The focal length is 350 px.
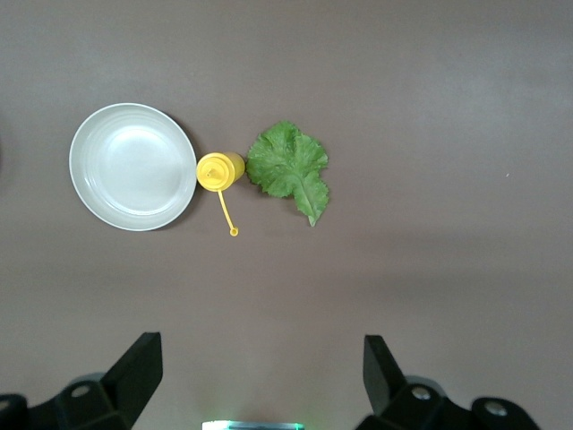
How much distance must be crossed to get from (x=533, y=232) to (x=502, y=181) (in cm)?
10.9

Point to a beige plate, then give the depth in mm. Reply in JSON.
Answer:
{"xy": [132, 166], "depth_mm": 557}

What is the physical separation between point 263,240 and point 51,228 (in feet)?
1.185

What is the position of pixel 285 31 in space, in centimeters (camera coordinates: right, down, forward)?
(-0.5, -28.0, 52.2)

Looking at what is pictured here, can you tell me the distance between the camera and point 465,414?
0.102 metres

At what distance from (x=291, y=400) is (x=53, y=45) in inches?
28.56

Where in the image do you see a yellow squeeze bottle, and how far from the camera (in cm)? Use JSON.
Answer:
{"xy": [219, 170], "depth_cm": 41.4}

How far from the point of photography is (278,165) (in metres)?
0.553

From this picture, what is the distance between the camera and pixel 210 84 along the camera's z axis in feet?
1.760

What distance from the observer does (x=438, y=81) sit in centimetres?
53.8

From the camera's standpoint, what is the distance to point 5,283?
0.603m

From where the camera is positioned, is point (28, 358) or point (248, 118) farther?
point (28, 358)

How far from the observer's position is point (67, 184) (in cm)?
56.7

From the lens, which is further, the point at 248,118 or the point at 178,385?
the point at 178,385

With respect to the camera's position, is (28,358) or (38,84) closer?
(38,84)

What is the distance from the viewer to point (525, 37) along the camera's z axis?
52.6 centimetres

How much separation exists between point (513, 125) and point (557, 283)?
0.971ft

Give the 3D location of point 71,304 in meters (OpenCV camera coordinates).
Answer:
(-0.388, 0.156, 0.612)

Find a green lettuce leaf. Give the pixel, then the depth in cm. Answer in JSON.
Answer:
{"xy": [288, 168], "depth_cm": 55.3}

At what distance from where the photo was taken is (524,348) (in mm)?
638
